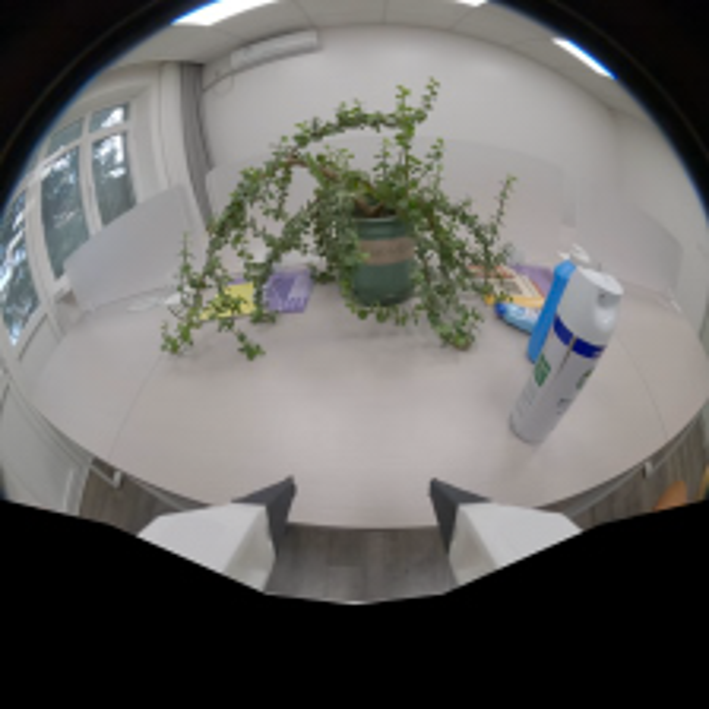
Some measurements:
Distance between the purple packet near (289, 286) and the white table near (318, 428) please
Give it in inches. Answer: 14.7
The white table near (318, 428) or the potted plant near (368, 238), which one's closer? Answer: white table
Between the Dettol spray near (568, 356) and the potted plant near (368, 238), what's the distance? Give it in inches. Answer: 13.0
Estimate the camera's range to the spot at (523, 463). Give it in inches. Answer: 10.3
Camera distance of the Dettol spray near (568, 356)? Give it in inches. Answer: 7.4
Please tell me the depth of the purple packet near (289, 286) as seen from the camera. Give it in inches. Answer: 23.2
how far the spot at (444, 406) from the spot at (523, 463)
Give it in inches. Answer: 5.0
